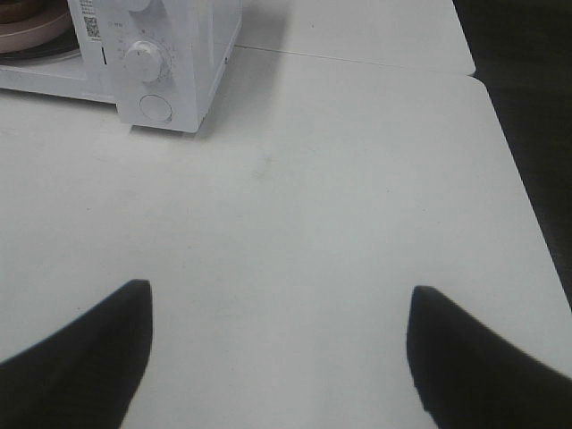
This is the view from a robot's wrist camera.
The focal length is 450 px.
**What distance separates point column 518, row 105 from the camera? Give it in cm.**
190.8 cm

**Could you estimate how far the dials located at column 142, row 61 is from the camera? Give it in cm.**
44.7 cm

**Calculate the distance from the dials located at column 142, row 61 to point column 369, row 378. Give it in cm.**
36.1 cm

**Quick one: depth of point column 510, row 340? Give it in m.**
0.394 m

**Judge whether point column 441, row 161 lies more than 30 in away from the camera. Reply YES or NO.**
NO

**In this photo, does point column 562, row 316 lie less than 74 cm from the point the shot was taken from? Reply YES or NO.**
YES

